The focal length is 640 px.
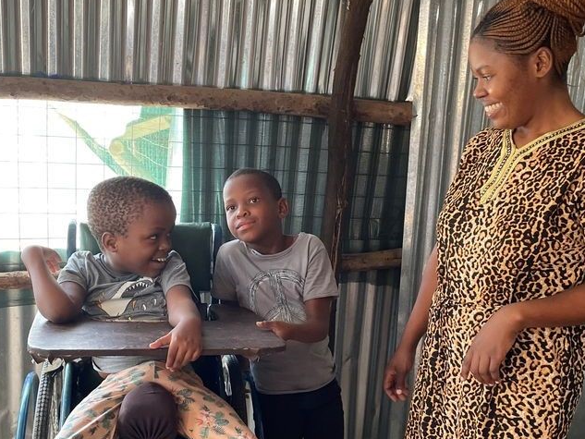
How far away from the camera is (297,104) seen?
2885 millimetres

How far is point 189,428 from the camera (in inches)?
69.8

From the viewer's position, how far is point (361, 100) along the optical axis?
9.97 feet

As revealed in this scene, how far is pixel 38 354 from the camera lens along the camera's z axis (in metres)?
1.58

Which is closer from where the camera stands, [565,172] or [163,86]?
[565,172]

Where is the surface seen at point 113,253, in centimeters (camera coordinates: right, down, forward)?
(-58, 11, 202)

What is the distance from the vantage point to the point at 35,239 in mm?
2687

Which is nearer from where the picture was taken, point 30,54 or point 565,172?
point 565,172

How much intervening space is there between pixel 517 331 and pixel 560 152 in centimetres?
40

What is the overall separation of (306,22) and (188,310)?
158 centimetres

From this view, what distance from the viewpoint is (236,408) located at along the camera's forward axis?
200 centimetres

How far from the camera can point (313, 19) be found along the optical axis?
9.51ft

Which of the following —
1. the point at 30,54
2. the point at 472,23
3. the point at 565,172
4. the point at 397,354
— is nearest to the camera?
the point at 565,172

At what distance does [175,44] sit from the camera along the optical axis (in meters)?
2.69

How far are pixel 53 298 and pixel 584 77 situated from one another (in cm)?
248

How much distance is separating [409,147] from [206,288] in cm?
132

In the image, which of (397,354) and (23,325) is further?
(23,325)

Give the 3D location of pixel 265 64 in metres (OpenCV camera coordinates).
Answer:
(-0.12, -0.68, 2.85)

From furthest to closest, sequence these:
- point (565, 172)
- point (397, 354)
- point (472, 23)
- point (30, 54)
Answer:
point (472, 23), point (30, 54), point (397, 354), point (565, 172)

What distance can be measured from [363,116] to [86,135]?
126 centimetres

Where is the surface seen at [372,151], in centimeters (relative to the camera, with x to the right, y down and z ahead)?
(38, -33, 317)

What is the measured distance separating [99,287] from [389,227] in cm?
172

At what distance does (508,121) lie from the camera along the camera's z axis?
150 centimetres
